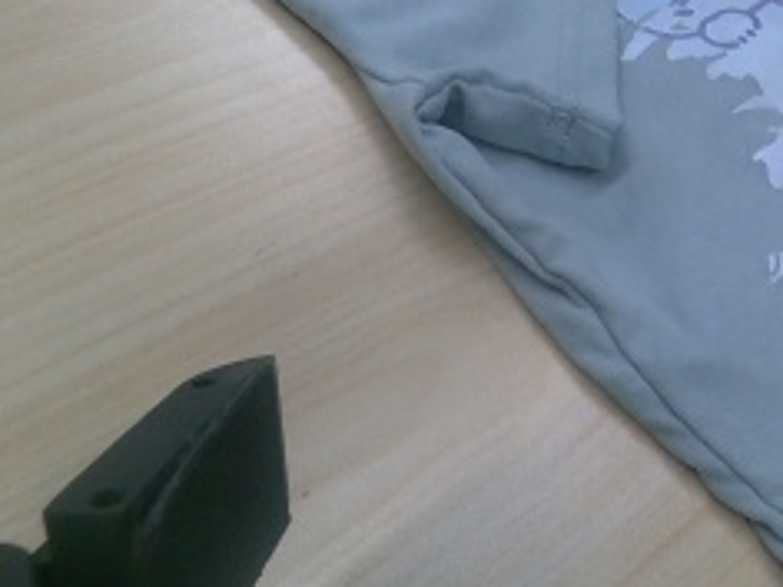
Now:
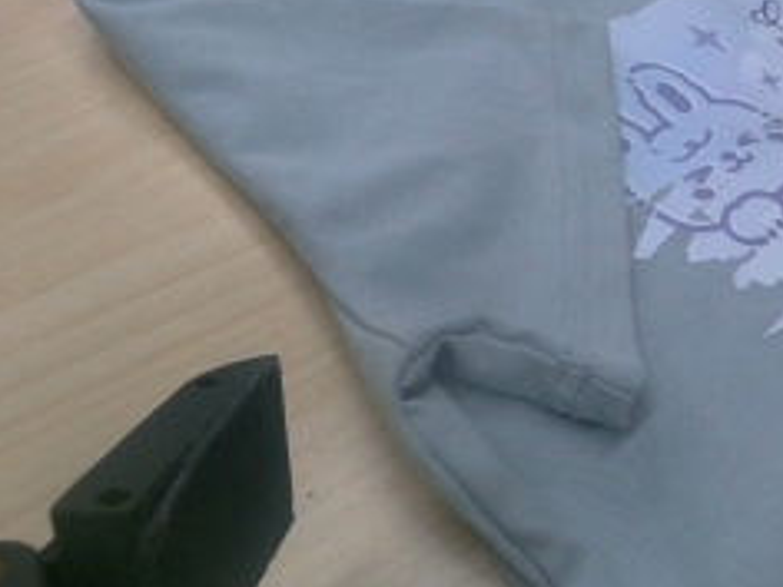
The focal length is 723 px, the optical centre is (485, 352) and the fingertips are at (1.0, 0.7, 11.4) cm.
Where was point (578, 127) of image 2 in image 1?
out of view
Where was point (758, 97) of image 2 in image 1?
out of view
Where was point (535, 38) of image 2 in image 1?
out of view
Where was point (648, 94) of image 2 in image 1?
out of view
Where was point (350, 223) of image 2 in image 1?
[378, 19]
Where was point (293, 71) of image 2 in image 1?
out of view
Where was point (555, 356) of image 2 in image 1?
[546, 102]
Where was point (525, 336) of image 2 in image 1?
[522, 86]
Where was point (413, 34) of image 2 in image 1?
out of view
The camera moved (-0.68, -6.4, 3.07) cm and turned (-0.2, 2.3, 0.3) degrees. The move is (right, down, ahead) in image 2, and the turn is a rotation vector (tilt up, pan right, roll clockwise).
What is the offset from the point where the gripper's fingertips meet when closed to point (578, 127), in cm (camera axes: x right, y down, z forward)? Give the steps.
In image 1: out of view, so can't triangulate
Estimated depth ≈ 21.1 cm
Right of the camera = (x − centre x) × depth ÷ focal length = (578 − 485) × 21.1 ÷ 723 = 2.7 cm
Down from the camera = (y − centre y) × depth ÷ focal length = (127 − 352) × 21.1 ÷ 723 = -6.6 cm
Offset = (right, down, depth) − fingertips = (2.7, -6.6, 21.1) − (1.0, 0.7, 11.4) = (1.7, -7.3, 9.7) cm
Between the fingers? no
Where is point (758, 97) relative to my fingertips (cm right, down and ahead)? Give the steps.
In image 1: out of view, so can't triangulate
Estimated depth ≈ 22.2 cm
Right of the camera = (x − centre x) × depth ÷ focal length = (758 − 485) × 22.2 ÷ 723 = 8.4 cm
Down from the camera = (y − centre y) × depth ÷ focal length = (97 − 352) × 22.2 ÷ 723 = -7.8 cm
Offset = (right, down, depth) − fingertips = (8.4, -7.8, 22.2) − (1.0, 0.7, 11.4) = (7.4, -8.5, 10.8) cm
Between the fingers? no
